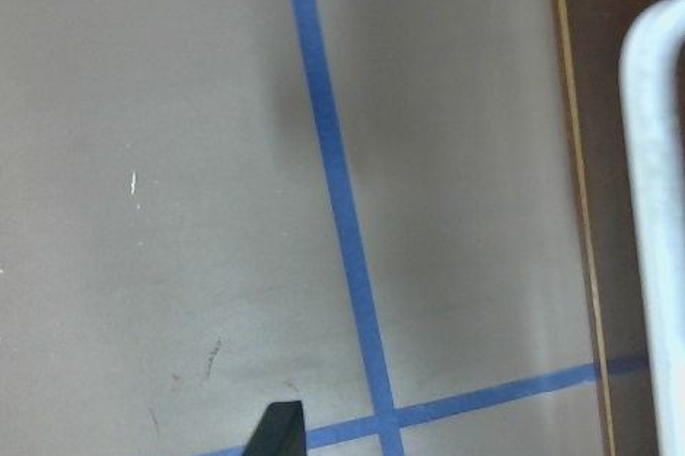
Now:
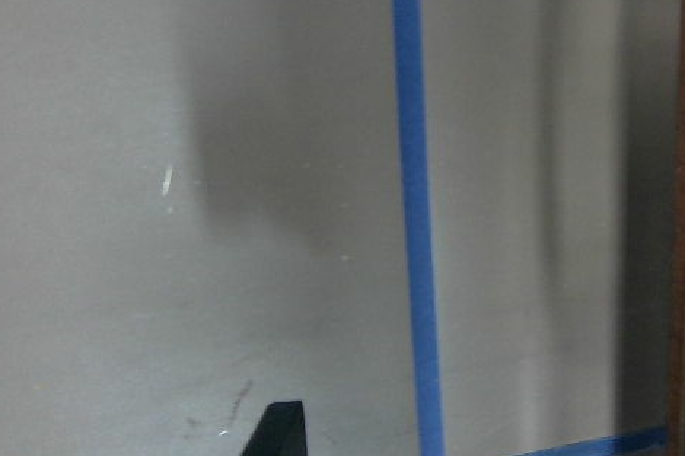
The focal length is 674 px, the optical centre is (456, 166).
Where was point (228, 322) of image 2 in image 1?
[195, 294]
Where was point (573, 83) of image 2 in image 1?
[462, 71]
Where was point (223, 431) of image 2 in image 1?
[202, 384]
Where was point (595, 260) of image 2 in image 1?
[504, 220]
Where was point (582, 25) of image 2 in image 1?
[462, 22]
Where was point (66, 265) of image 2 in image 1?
[62, 256]
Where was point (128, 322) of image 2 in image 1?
[116, 299]
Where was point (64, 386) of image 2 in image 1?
[72, 353]
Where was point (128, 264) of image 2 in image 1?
[110, 252]
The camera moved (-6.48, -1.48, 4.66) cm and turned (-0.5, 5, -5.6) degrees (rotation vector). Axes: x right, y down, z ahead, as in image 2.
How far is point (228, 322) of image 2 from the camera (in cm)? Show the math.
Same point in image 1: (195, 294)
Lens distortion: small
Without the rotation = (195, 294) rotated by (0.5, -5, 5.6) degrees = (114, 263)
Parallax in x = 114 - 228 = -114 px
Pixels from centre = 114 - 456 = -342 px
Depth = (focal length × move right - pixels from centre × move ahead) / parallax = (674 × (-6.48) - (-342) × 4.66) / (-114) = (-4367.52 - (-1593.72)) / (-114) = -2773.8 / (-114) = 24.3 cm
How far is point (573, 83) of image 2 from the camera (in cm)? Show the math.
Same point in image 1: (462, 71)
Lens distortion: small
Without the rotation = (462, 71) rotated by (0.5, -5, 5.6) degrees = (413, 63)
Parallax in x = 413 - 573 = -160 px
Pixels from centre = 413 - 456 = -43 px
Depth = (focal length × move right - pixels from centre × move ahead) / parallax = (674 × (-6.48) - (-43) × 4.66) / (-160) = (-4367.52 - (-200.38)) / (-160) = -4167.14 / (-160) = 26.0 cm
